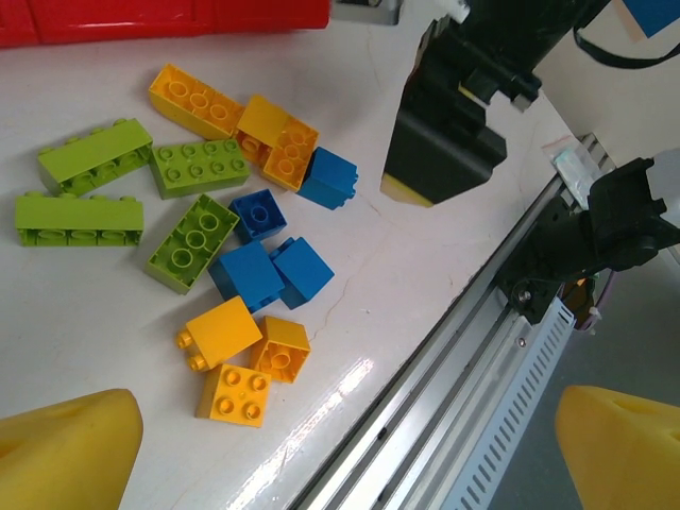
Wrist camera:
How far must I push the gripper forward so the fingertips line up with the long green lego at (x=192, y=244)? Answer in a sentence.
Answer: Projected onto the approach axis, the distance from the fingertips to the long green lego at (x=192, y=244) comes to 188 mm.
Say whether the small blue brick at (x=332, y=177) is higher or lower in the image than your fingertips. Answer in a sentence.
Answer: In the image, the small blue brick at (x=332, y=177) appears higher than the fingertips.
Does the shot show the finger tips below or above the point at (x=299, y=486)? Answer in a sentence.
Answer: In the shot, the finger tips are above the point at (x=299, y=486).
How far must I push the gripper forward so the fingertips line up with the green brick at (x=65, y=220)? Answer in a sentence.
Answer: Projected onto the approach axis, the distance from the fingertips to the green brick at (x=65, y=220) comes to 147 mm.
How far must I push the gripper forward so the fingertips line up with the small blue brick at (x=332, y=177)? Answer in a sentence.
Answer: Projected onto the approach axis, the distance from the fingertips to the small blue brick at (x=332, y=177) comes to 264 mm.
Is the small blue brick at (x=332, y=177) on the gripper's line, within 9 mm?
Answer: nope
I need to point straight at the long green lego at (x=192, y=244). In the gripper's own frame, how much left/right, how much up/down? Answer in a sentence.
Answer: To line the gripper up with the long green lego at (x=192, y=244) in its own frame, it should move 103 mm to the left and 45 mm down.
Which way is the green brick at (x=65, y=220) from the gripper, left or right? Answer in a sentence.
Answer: To bring the tool in line with the green brick at (x=65, y=220), nudge it left.
